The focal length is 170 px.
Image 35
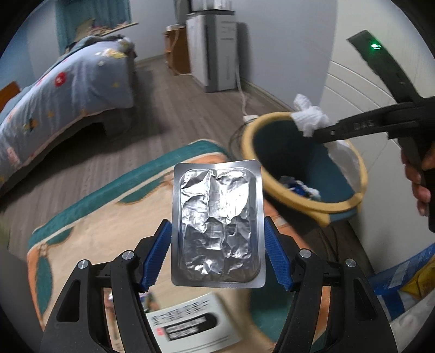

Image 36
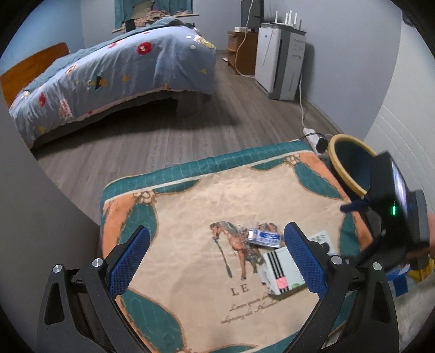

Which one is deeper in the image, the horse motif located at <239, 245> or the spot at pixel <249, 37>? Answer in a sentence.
The spot at pixel <249, 37> is deeper.
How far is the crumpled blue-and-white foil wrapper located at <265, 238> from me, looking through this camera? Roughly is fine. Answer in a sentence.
It's about 253 mm away.
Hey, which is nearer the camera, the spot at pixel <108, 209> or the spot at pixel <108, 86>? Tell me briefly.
Closer: the spot at pixel <108, 209>
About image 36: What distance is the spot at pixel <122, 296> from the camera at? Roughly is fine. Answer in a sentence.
It's 184 mm away.
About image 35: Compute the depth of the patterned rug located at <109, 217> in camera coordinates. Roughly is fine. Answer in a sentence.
The patterned rug located at <109, 217> sits about 223 mm away.
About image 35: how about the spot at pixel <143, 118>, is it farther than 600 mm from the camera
Yes
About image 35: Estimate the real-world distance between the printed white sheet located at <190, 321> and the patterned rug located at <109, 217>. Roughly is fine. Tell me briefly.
approx 195 mm
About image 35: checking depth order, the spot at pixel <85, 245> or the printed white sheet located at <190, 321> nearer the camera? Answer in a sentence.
That would be the printed white sheet located at <190, 321>.
